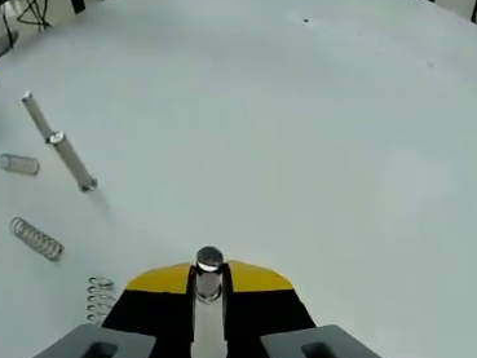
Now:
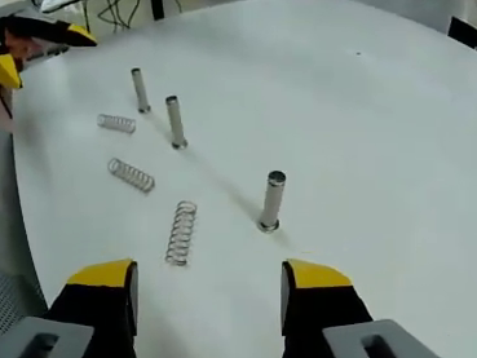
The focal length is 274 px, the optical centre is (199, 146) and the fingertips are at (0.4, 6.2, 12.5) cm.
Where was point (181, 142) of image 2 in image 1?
[89, 183]
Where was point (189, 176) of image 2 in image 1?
[102, 230]
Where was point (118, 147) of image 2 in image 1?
[22, 197]
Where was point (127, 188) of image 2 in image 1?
[34, 254]
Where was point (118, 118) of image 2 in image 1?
[19, 158]
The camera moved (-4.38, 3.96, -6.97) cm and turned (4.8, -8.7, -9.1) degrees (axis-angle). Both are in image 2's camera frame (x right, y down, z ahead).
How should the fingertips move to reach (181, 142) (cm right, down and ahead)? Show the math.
Match in image 1: (89, 183)
Lens distortion: too large to triangulate
Depth ≈ 28.4 cm
Right of the camera = (x - centre x) · depth / focal length = (181 - 199) · 28.4 / 274 = -1.9 cm
Down from the camera = (y - centre y) · depth / focal length = (142 - 146) · 28.4 / 274 = -0.4 cm
Offset = (right, down, depth) - fingertips = (-1.9, -0.4, 28.4) - (0.4, 6.2, 12.5) = (-2.3, -6.6, 15.9) cm
Between the fingers? no
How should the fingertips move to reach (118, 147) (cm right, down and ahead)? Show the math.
Match in image 1: (22, 197)
Lens distortion: too large to triangulate
Depth ≈ 30.1 cm
Right of the camera ≈ -9.1 cm
Down from the camera ≈ 0.2 cm
Offset = (right, down, depth) - fingertips = (-9.1, 0.2, 30.1) - (0.4, 6.2, 12.5) = (-9.5, -6.0, 17.6) cm
Between the fingers? no
